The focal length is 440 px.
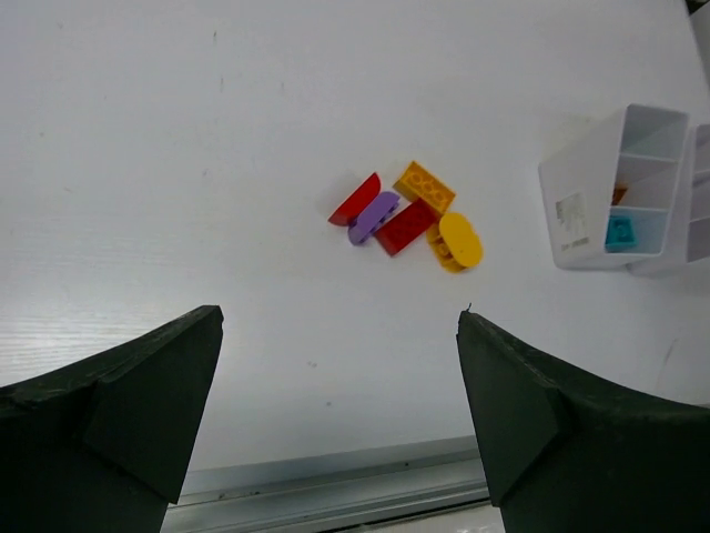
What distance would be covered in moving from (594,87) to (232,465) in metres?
0.691

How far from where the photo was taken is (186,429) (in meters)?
0.120

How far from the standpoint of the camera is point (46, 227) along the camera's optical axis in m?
0.369

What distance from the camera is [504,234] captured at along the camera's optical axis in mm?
522

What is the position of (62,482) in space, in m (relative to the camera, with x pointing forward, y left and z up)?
(0.070, 0.047, -0.034)

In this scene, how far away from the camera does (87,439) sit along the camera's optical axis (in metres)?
0.075

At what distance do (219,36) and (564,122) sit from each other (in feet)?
1.512

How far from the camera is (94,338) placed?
0.361 meters

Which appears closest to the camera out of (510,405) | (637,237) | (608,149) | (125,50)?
(510,405)

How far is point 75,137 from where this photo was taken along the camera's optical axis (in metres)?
0.393

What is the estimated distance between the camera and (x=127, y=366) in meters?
0.090

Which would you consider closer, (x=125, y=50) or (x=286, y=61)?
(x=125, y=50)

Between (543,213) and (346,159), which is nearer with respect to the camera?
(346,159)

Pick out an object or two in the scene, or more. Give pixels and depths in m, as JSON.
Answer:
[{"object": "orange brick", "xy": [424, 184], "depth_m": 0.482}, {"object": "red brick", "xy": [405, 228], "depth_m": 0.457}, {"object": "metal rail", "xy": [334, 483], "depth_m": 0.400}, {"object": "red half-round", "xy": [355, 199], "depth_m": 0.434}]

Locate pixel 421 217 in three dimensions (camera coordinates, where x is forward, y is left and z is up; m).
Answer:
(0.465, -0.070, 0.057)

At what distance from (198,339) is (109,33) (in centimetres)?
43.7

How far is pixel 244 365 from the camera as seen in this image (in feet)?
1.293

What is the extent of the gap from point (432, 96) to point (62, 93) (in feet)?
1.295
